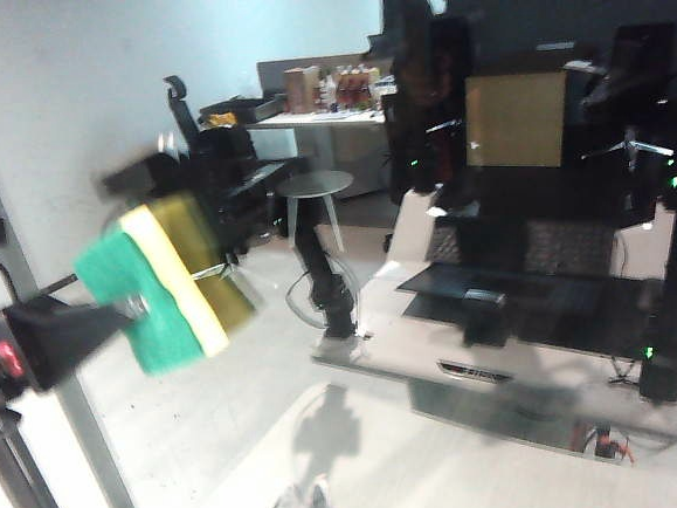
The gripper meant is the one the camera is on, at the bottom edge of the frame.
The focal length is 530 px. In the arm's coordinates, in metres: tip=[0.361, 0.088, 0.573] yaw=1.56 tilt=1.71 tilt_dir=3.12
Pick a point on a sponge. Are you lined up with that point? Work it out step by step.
Sponge: pixel (160, 289)
Spot straight below the gripper: below the picture
Gap right in the picture ≈ -0.139 m
Gap up in the picture ≈ 0.258 m
Picture right, in the arm's axes = (cos(yaw), sin(yaw)) = (cos(1.56), sin(1.56)) = (0.011, 1.000)
Picture up, in the arm's axes = (-sin(yaw), cos(yaw)) = (-1.000, 0.011)
Move = gap right × picture right + gap up × picture up = -0.139 × (0.011, 1.000) + 0.258 × (-1.000, 0.011) = (-0.260, -0.136) m
Goal = tip + move = (0.361, 0.088) + (-0.260, -0.136) = (0.101, -0.048) m
Distance to move = √((-0.260)² + (-0.136)²) = 0.293 m
Lined up (within 0.02 m)? 0.293 ≥ 0.02, so no
